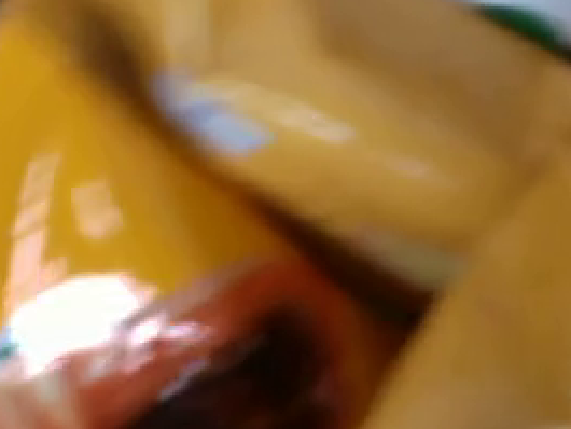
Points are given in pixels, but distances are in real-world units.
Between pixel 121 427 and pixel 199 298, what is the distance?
0.020 m

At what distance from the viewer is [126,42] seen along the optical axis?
0.171 metres

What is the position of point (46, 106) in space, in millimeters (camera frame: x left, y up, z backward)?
(31, 14, -166)

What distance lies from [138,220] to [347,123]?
0.028 m

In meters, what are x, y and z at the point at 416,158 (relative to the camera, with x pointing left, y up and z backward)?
(-0.016, 0.007, -0.162)

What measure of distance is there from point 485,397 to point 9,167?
0.069 m

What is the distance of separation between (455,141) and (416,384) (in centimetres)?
3.2

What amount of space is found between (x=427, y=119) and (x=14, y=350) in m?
0.062

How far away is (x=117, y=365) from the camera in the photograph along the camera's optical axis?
0.162 metres

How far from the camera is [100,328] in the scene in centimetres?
16.3

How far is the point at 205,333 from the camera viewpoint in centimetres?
16.0

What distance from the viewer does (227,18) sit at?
0.167 metres

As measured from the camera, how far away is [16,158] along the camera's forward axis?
0.555 feet

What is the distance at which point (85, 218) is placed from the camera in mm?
162

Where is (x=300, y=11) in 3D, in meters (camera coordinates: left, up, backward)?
(-0.002, 0.026, -0.166)

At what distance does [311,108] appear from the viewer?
162 millimetres

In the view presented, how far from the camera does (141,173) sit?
16.0cm
